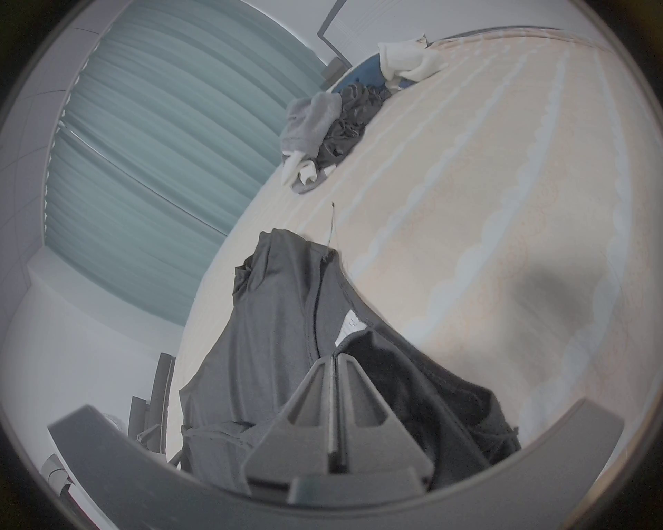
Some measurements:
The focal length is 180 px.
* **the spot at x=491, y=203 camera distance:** 4in
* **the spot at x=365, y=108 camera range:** 12in
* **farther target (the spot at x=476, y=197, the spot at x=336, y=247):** the spot at x=336, y=247
